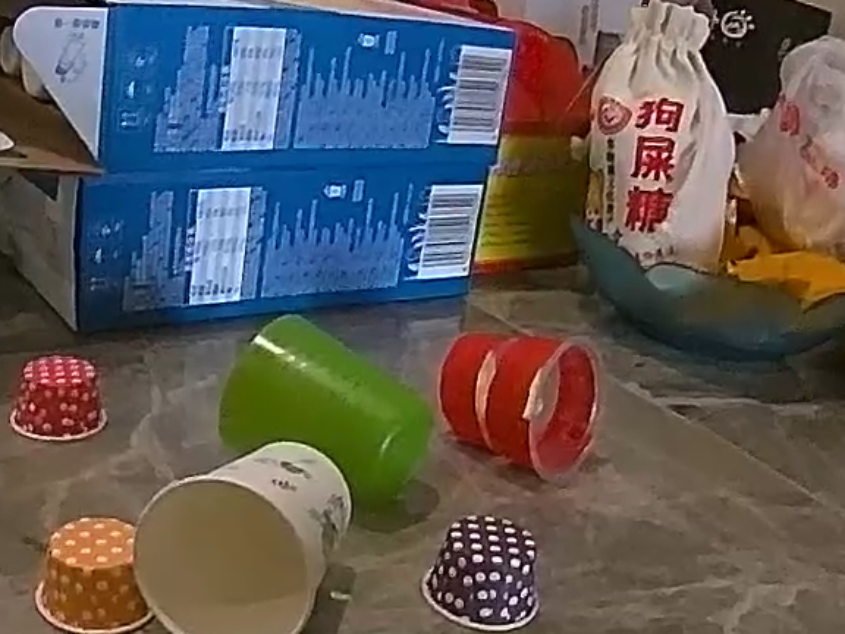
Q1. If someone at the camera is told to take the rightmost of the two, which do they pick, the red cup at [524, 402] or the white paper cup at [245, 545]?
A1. The red cup.

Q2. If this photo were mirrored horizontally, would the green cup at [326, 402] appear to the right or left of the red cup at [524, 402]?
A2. Right.

